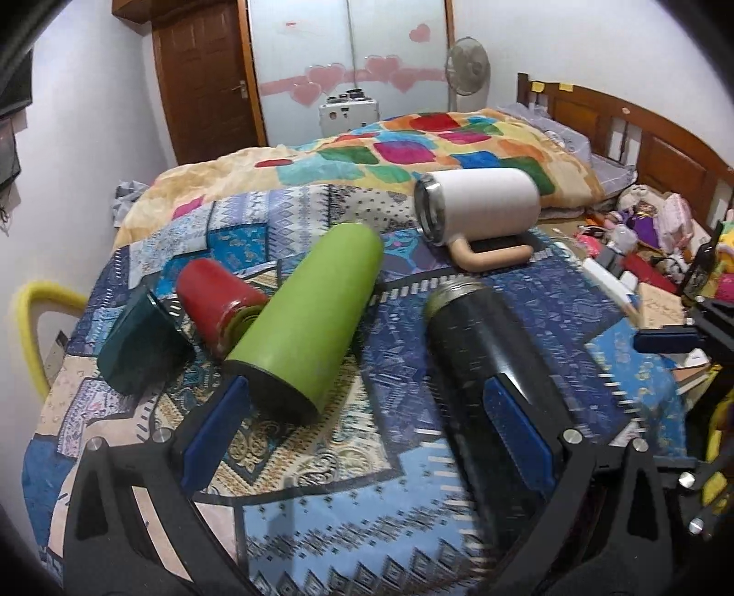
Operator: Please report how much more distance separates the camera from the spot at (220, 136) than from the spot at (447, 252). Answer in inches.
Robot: 66.5 inches
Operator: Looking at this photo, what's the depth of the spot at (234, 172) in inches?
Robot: 23.0 inches
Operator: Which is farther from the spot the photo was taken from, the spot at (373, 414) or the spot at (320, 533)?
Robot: the spot at (373, 414)
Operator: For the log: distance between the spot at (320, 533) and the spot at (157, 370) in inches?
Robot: 7.2 inches
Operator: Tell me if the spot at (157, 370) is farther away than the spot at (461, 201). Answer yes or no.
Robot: no
